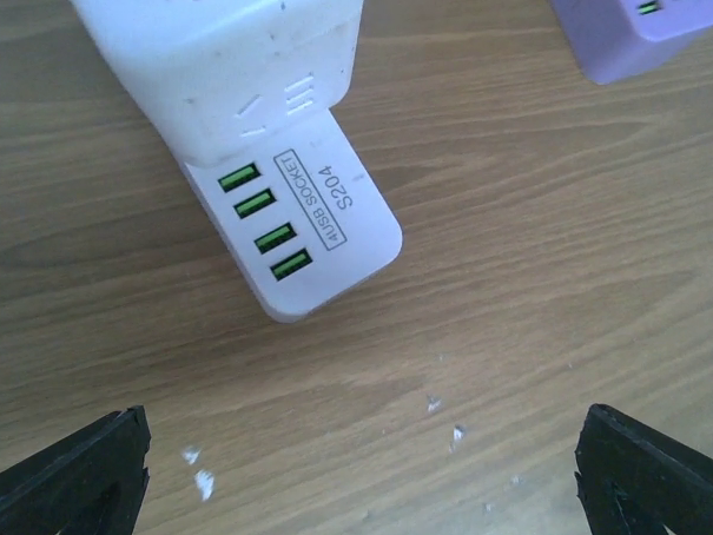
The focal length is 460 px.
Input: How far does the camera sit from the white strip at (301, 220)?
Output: 14.2 centimetres
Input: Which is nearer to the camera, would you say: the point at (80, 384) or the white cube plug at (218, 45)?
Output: the white cube plug at (218, 45)
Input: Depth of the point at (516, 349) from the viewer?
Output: 18.1 centimetres
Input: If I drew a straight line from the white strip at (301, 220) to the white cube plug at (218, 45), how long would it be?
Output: 6.2 centimetres
